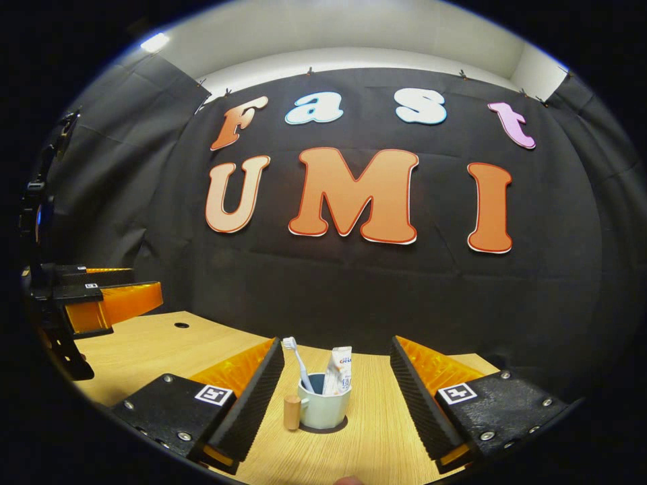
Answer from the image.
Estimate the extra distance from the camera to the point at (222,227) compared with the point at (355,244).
0.153 meters

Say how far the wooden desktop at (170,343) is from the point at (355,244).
0.605 meters

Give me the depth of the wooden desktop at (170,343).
0.410 meters

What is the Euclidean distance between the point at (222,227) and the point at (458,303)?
0.813 meters

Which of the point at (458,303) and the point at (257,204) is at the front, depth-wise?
the point at (458,303)

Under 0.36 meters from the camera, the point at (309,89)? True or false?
false

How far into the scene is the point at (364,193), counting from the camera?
0.577 meters

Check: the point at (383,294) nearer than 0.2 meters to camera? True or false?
false

